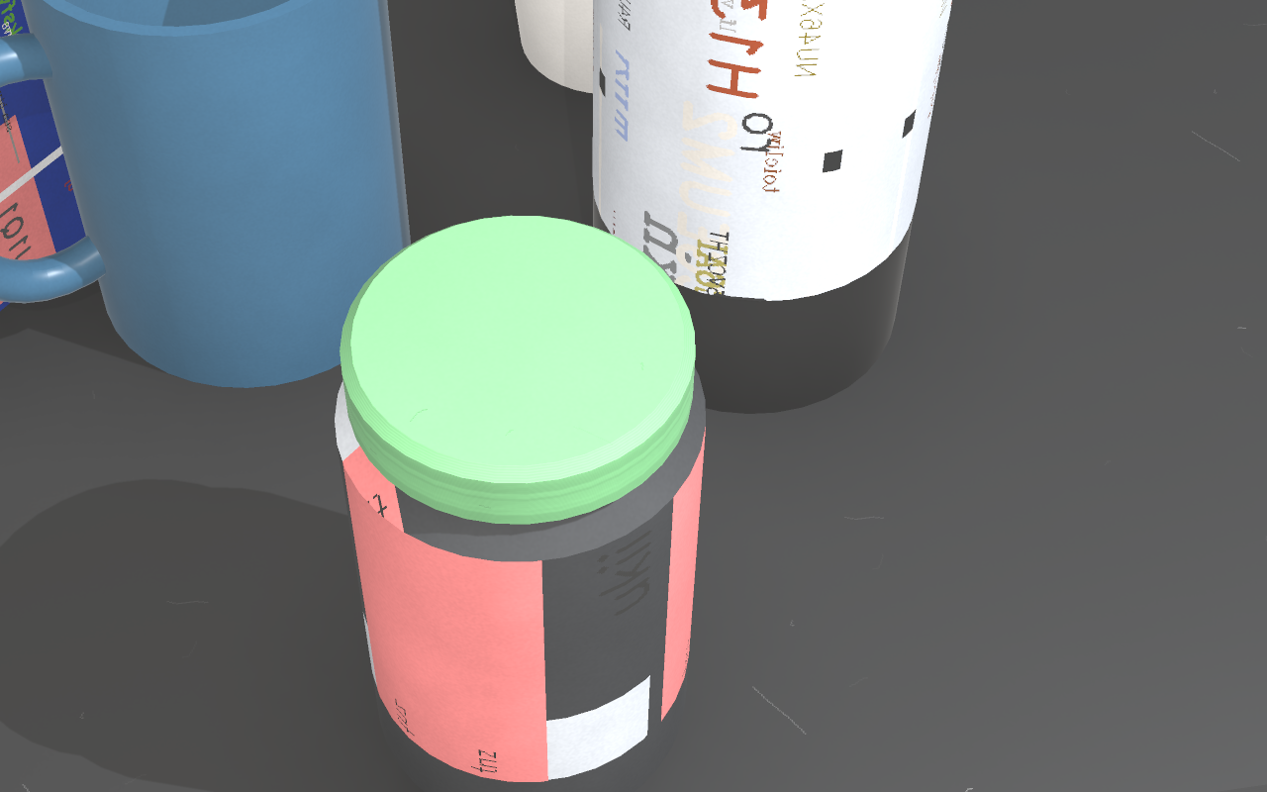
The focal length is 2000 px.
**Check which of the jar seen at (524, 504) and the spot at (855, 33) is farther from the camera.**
spot at (855, 33)

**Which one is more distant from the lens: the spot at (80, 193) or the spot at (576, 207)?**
spot at (576, 207)

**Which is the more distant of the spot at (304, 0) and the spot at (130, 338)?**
spot at (130, 338)

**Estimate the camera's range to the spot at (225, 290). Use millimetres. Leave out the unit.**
453

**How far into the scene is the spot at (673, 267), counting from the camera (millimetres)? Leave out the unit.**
446

